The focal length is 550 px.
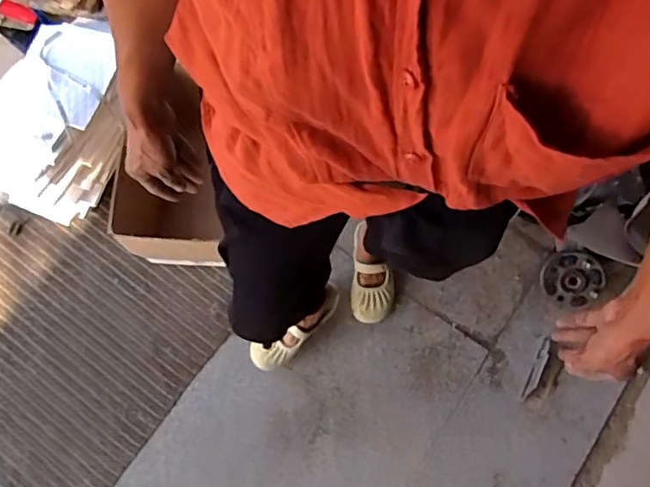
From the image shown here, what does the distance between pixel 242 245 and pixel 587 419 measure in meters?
0.972

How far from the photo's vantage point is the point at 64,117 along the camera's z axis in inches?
45.17

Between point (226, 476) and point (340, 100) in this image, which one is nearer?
point (340, 100)

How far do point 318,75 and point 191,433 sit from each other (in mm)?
1112

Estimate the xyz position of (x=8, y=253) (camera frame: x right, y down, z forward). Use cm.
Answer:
(-76.6, 2.4, 134.3)

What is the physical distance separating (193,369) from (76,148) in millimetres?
553

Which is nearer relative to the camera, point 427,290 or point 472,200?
point 472,200

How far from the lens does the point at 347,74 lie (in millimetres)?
280

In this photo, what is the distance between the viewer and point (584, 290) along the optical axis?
1215 mm

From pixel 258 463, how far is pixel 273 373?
0.631 feet

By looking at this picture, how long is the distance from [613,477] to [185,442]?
3.661ft

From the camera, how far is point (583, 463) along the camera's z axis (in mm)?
1201

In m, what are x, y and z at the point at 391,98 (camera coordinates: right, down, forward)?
(0.036, -0.077, 0.290)

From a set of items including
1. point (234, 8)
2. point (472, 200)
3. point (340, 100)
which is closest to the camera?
point (234, 8)

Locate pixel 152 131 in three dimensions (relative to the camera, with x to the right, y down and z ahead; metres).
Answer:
(-0.178, -0.116, 0.572)

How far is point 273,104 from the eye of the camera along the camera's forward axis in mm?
319

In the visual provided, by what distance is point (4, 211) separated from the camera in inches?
53.91

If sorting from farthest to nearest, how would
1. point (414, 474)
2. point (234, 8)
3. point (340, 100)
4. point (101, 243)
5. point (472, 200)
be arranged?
point (101, 243) > point (414, 474) > point (472, 200) > point (340, 100) > point (234, 8)

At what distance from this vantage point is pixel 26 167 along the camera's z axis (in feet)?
3.779

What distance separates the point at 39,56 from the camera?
47.75 inches

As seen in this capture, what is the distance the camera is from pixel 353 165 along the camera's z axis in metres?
0.378

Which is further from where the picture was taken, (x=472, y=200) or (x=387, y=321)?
(x=387, y=321)

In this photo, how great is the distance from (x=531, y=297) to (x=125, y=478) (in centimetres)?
100.0
